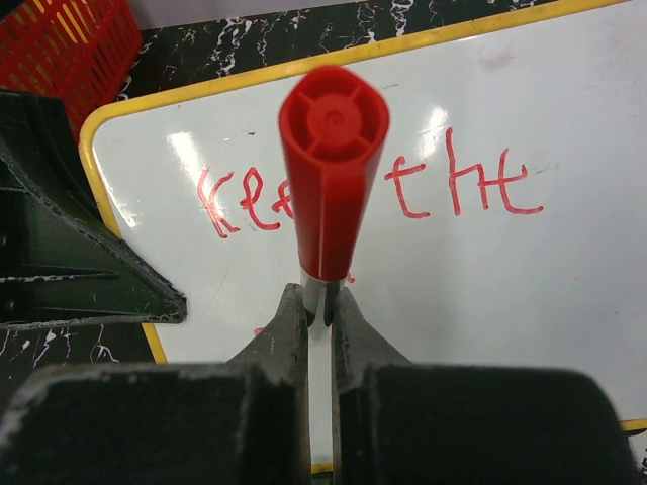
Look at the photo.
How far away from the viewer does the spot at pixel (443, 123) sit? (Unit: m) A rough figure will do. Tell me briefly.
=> 0.17 m, roughly.
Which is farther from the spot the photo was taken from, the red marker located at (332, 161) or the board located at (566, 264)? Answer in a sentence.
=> The board is deeper.
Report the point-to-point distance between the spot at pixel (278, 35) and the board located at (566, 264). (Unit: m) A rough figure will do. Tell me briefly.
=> Looks like 0.44 m.
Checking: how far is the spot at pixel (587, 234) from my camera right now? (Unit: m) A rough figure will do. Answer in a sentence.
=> It's about 0.18 m away.
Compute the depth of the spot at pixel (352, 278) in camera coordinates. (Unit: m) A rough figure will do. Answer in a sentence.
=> That's 0.19 m.
